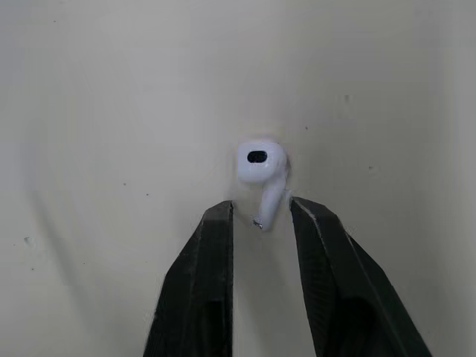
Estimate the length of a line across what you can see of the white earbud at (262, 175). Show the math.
Actual size ≈ 3.1 cm
Edge pixels: (262, 141), (262, 229)
Size in the image = 229 − 141 = 88 px
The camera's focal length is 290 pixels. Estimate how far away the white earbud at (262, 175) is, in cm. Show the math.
Distance from the camera = focal length × actual size ÷ size in the image = 290 × 3.1 ÷ 88 = 10.2 cm
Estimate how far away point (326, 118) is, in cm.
9.6
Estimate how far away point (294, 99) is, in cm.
9.6
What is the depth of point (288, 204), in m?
0.102
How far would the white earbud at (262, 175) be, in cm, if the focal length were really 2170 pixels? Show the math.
Distance from the camera = focal length × actual size ÷ size in the image = 2170 × 3.1 ÷ 88 = 76.4 cm
